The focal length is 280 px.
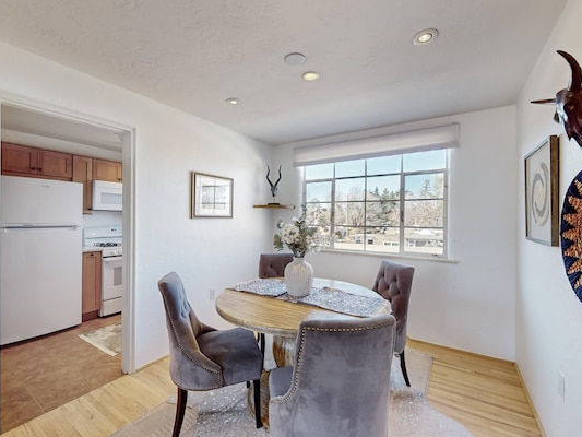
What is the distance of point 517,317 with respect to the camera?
2.56 meters

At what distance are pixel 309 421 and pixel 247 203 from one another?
2.88m

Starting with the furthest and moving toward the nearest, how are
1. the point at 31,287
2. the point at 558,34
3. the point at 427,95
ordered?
the point at 31,287 > the point at 427,95 > the point at 558,34

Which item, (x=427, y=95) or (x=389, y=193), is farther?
(x=389, y=193)

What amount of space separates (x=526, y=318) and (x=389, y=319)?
5.96 ft

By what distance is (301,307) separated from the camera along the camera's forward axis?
1.86m

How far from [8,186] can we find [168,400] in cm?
275

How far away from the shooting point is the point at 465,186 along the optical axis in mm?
2858

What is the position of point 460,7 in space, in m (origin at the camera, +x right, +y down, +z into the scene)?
(0.85, -1.06, 1.41)

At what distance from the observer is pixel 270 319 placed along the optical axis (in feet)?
5.36

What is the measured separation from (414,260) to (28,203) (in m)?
4.23

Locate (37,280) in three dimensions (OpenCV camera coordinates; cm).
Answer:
(-280, 68, 309)

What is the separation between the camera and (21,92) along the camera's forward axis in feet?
5.99

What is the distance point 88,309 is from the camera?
363cm

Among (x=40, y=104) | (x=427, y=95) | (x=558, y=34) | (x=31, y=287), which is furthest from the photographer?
(x=31, y=287)

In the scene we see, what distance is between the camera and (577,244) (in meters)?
1.16

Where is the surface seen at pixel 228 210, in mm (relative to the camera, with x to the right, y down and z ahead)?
(-768, -101, 3464)

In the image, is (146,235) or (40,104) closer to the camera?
(40,104)

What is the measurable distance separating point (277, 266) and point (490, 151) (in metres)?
2.39

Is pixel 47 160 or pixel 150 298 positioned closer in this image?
pixel 150 298

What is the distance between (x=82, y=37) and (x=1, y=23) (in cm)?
39

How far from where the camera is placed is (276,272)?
3010 mm

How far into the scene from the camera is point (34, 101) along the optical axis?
6.17 ft
